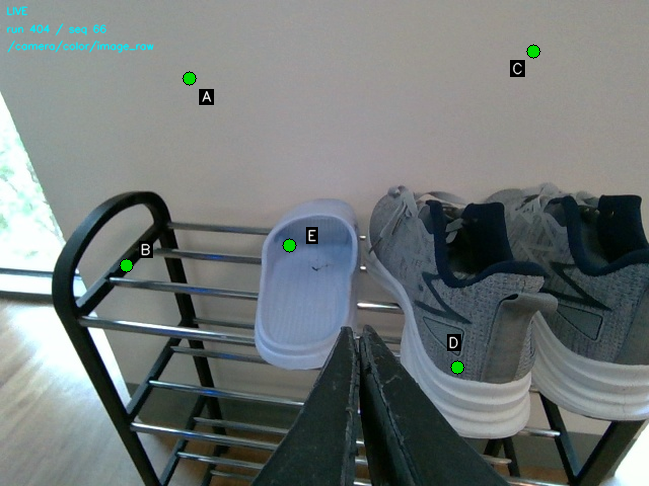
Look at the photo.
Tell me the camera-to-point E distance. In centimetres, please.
42.5
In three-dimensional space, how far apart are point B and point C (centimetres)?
48.4
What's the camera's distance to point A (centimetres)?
45.0
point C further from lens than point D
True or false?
True
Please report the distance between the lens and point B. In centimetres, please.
45.2
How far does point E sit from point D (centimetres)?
22.8
